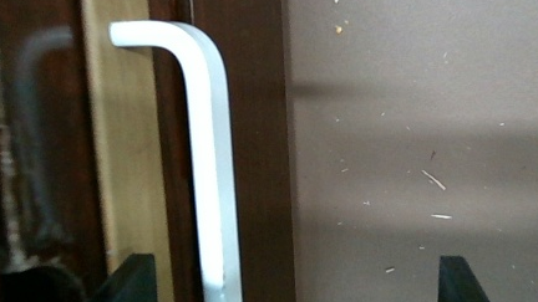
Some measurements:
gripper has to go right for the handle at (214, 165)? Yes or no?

no

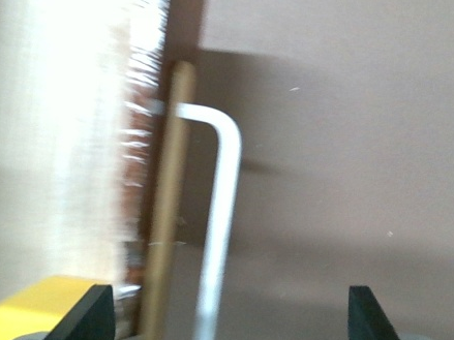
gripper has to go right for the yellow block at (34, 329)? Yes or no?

no

